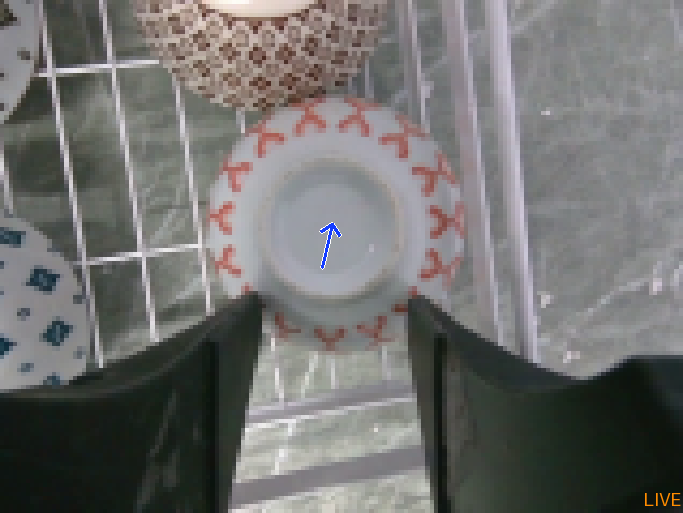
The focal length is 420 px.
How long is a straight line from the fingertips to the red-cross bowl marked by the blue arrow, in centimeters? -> around 2.7cm
